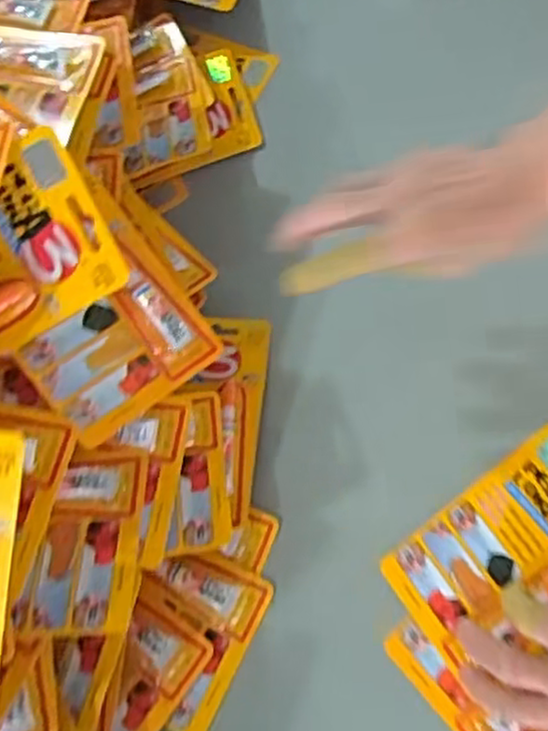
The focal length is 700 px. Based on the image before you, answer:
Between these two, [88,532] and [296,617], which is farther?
[296,617]

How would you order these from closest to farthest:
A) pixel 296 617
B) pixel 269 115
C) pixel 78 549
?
1. pixel 78 549
2. pixel 296 617
3. pixel 269 115

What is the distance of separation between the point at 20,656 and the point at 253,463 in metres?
0.18

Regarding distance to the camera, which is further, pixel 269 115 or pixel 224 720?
pixel 269 115

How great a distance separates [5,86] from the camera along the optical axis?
49.6 cm

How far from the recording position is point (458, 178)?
393mm

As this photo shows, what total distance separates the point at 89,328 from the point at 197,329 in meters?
0.07

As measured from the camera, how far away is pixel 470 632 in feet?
1.54

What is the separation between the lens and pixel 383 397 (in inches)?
21.06

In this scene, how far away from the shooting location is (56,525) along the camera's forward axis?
0.48 metres

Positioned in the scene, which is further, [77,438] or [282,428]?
[282,428]

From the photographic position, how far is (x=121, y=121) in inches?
21.00

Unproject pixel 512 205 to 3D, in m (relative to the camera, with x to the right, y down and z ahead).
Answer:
(0.139, -0.094, 0.386)

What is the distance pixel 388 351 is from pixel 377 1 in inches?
13.06

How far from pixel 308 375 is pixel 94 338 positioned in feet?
0.52

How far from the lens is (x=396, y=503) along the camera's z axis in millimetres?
521

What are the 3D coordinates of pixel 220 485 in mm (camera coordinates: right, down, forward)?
(-33, 80, 519)

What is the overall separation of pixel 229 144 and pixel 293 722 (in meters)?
0.45

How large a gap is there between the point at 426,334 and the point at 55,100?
313 mm

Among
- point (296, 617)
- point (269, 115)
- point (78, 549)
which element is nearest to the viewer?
point (78, 549)

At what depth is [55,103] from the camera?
0.49 meters

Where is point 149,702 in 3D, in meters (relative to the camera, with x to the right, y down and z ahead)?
(-0.077, 0.220, 0.520)

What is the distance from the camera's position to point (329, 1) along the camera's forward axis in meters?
0.62
